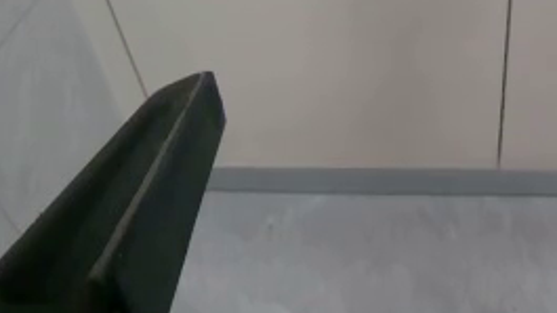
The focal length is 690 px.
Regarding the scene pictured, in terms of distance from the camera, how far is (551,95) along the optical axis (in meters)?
0.73

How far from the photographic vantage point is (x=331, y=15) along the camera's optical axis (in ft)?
2.30

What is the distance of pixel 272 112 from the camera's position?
82.6 centimetres

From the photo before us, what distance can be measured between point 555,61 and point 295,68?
0.28 metres

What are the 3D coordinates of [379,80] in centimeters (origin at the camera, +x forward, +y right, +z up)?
(76.0, 11.3, 8.5)

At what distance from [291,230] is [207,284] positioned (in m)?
0.13

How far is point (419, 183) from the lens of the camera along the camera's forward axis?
97.9cm

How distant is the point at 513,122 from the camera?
77.6 centimetres

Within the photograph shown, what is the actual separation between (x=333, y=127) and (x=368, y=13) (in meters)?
0.18

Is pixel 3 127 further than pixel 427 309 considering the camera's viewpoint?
No

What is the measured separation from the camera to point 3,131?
2.110 feet

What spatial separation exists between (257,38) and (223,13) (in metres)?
0.04

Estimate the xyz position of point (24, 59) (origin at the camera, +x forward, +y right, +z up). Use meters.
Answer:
(0.669, -0.220, 0.088)

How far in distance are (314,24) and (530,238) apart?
1.438ft

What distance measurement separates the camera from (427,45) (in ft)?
2.32

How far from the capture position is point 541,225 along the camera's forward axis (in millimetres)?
912

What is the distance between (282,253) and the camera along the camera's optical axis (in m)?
0.97

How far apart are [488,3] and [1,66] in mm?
442

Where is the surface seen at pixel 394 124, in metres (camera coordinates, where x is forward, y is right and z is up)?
(0.811, 0.138, 0.038)
